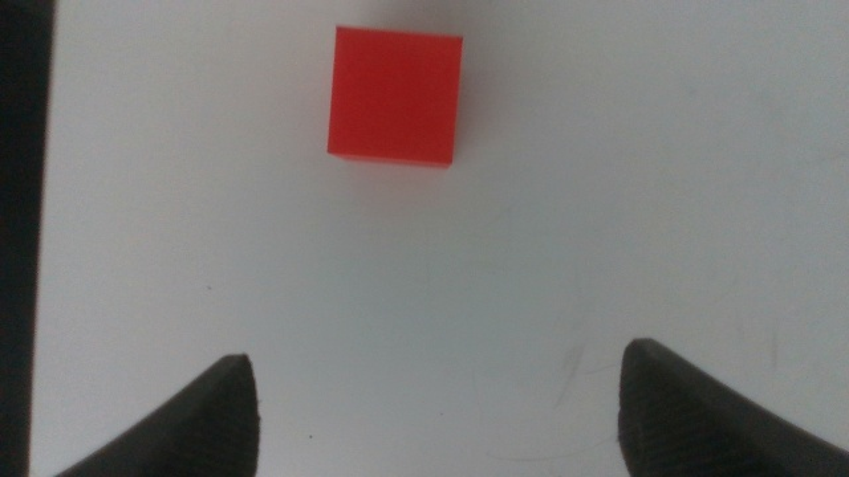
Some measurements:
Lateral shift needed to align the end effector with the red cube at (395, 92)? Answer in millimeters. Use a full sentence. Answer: The left/right displacement of the red cube at (395, 92) relative to the tool tip is 15 millimeters to the left.
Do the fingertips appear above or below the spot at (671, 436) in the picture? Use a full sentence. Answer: In the picture, the fingertips are above the spot at (671, 436).
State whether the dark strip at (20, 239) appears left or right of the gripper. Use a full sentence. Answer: From the hand's current position, the dark strip at (20, 239) is to the left.
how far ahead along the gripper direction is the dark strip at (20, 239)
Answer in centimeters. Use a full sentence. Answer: To be level with the dark strip at (20, 239), the gripper must still advance 16.8 centimeters.
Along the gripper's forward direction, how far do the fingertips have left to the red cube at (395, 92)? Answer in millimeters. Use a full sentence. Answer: The fingertips would draw level with the red cube at (395, 92) after a forward move of 132 millimeters.
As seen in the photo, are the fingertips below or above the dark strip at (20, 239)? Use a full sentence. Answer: The fingertips appear below the dark strip at (20, 239) in the photo.
